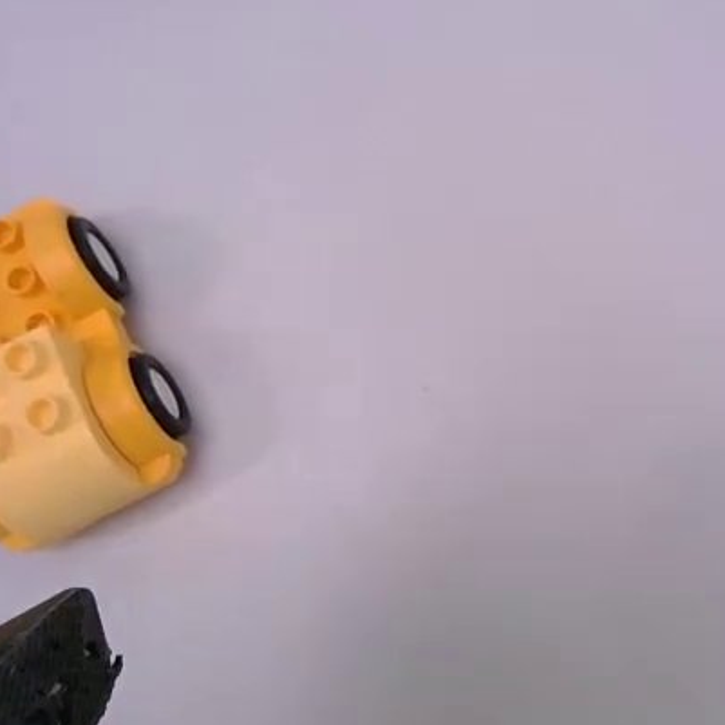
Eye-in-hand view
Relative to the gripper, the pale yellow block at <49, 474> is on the left.
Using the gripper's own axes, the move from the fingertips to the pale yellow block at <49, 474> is 10.2 cm to the left, 3.0 cm down and 7.8 cm forward.
